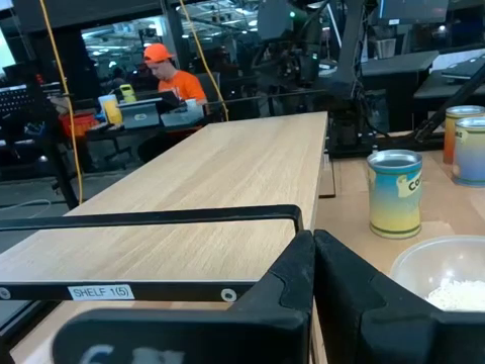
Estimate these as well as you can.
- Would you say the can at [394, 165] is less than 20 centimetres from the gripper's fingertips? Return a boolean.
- False
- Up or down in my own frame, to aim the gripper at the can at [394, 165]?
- Down
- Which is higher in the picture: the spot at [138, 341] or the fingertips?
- The fingertips
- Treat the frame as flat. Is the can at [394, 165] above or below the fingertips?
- Above
